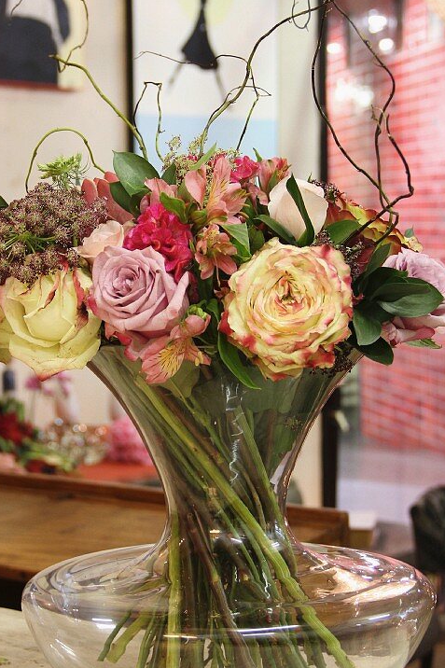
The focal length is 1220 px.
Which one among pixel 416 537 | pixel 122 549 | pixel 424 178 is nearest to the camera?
pixel 122 549

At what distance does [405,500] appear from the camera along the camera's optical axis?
18.9 feet

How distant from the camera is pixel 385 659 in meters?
0.90

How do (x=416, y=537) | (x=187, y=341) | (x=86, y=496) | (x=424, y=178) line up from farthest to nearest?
(x=424, y=178), (x=416, y=537), (x=86, y=496), (x=187, y=341)

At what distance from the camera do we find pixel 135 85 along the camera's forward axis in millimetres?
4879

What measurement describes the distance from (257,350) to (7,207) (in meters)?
0.23

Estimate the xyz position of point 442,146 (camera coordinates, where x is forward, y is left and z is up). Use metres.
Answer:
(5.62, -1.02, 0.87)

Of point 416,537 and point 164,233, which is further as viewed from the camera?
point 416,537

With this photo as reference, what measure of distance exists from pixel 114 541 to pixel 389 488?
418 cm

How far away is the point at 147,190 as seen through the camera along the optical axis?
897 millimetres

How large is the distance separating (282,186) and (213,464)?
0.69 feet

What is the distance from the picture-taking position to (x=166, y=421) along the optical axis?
901 mm

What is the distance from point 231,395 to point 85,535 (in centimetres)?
100

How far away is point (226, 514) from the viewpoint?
2.97 ft

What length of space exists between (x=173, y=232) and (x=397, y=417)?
5.09 m

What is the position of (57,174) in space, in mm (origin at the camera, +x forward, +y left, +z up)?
(930, 127, 122)

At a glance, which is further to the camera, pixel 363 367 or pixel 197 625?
pixel 363 367

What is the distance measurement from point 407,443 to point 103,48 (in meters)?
2.37

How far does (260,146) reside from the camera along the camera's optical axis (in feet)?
17.8

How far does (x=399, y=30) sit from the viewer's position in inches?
224

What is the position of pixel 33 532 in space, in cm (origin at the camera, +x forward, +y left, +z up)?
(185, 29, -30)

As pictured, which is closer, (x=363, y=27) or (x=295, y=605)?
(x=295, y=605)

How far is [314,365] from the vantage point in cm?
82
